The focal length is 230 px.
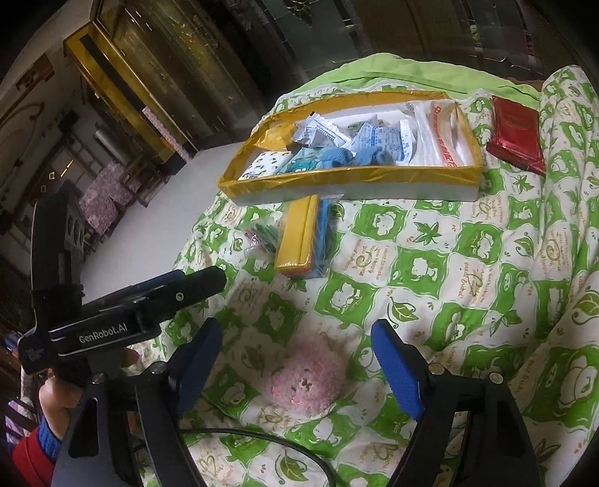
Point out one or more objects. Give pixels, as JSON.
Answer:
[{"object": "black cable", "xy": [264, 436]}]

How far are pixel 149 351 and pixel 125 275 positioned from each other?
187.6cm

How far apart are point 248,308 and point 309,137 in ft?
0.773

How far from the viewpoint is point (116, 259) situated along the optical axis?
1.923 metres

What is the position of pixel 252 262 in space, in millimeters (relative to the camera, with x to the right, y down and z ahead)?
(-45, 4, 236)

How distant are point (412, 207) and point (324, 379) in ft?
0.529

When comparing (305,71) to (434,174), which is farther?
(305,71)

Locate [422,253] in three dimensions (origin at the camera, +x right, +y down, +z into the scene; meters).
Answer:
(0.100, -0.004, 0.164)

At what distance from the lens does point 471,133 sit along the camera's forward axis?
0.140m

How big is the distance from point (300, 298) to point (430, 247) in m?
0.117

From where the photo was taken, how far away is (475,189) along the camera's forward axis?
14.8cm

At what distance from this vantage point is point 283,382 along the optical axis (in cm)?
14.1

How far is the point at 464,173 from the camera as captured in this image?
139mm

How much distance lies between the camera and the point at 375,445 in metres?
0.105

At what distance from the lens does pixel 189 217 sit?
1.451 metres

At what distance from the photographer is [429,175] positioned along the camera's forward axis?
0.156 meters

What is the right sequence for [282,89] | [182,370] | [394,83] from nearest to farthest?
[182,370], [394,83], [282,89]

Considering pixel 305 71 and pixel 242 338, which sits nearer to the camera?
pixel 242 338
